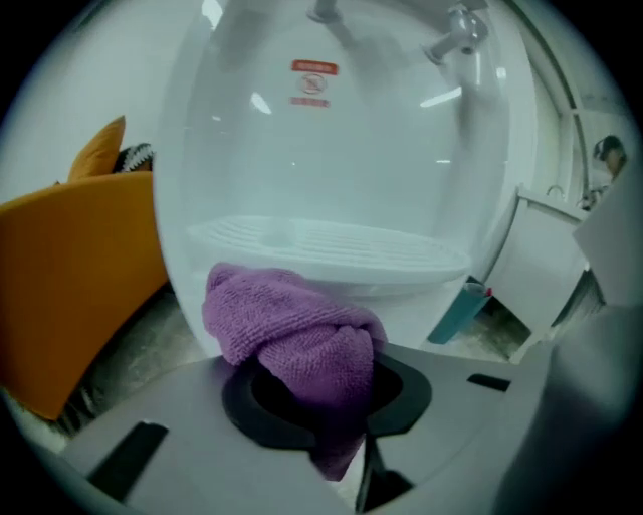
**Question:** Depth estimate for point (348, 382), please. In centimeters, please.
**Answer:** Around 6.0 centimetres

